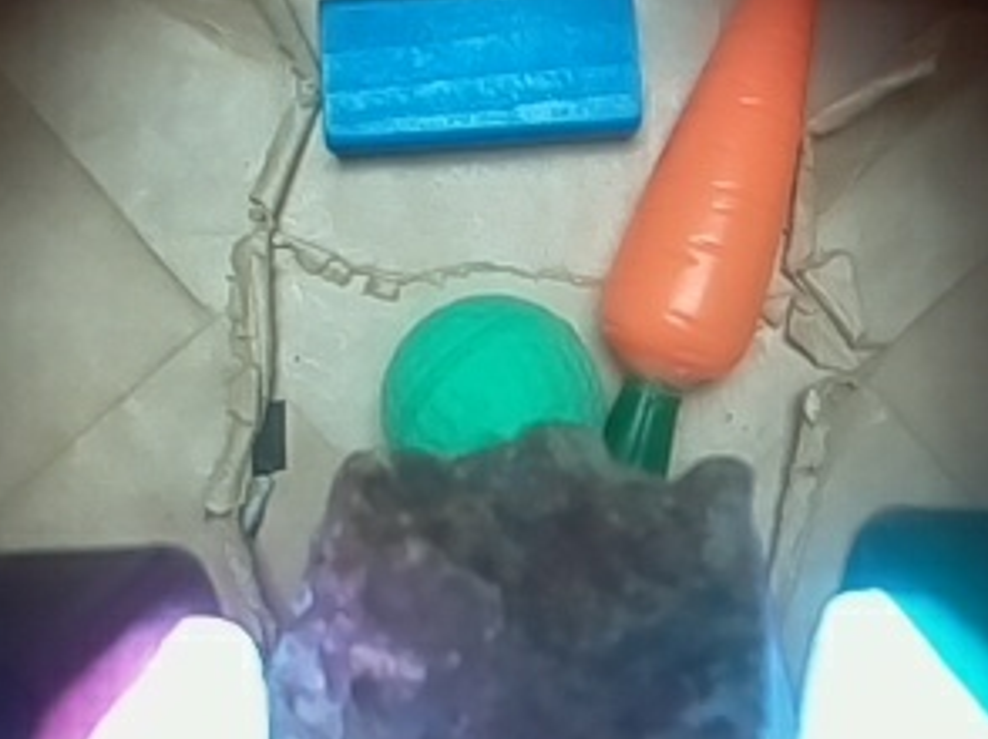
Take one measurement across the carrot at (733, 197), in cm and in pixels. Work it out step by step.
True size: about 2.7 cm
Edge pixels: (656, 167), (791, 221)
Apparent size = sqrt((791 - 656)^2 + (221 - 167)^2) = 145 px
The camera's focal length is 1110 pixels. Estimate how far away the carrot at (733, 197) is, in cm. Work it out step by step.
Depth = focal length * true size / apparent size = 1110 * 2.7 / 145 = 20.7 cm
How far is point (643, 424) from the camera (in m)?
0.210
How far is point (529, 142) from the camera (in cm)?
22.0
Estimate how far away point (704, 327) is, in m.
0.198
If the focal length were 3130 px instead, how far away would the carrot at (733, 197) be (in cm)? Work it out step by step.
Depth = focal length * true size / apparent size = 3130 * 2.7 / 145 = 58.3 cm
